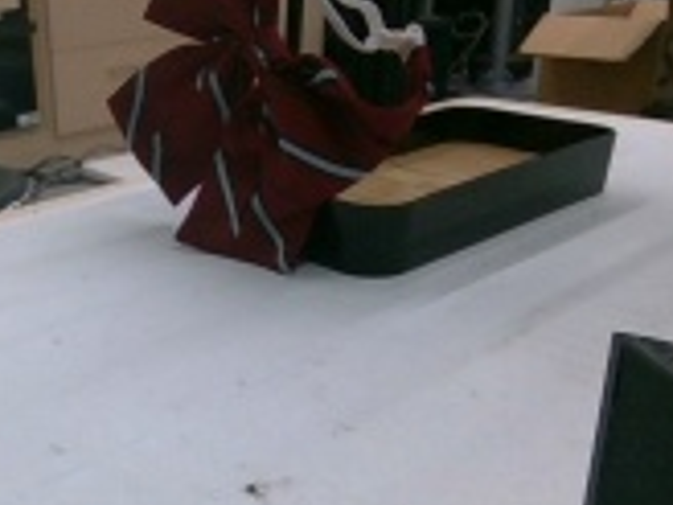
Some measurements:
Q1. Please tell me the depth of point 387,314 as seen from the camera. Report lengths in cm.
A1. 33.1

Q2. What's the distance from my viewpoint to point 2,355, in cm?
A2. 28.3

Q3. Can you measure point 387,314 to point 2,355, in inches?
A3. 5.4

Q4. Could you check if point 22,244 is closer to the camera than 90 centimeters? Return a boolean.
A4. true

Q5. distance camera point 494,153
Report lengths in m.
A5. 0.518

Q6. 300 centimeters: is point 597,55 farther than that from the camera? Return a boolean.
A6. false

